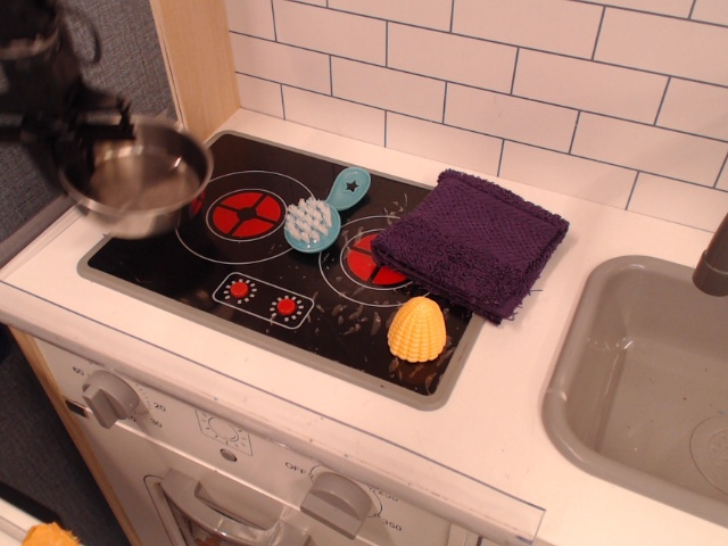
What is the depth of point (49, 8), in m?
0.392
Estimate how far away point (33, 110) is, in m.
0.427
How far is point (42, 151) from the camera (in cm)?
44.6
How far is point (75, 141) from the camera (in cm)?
44.1
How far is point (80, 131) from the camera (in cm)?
44.1
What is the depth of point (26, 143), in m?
0.441
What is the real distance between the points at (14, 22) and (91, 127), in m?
0.080
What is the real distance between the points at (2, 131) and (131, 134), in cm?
8.1
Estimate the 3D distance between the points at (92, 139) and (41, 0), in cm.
9.2
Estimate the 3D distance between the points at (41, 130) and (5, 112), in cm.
2.4
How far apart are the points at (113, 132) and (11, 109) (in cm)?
6.0
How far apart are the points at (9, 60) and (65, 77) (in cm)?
4.2
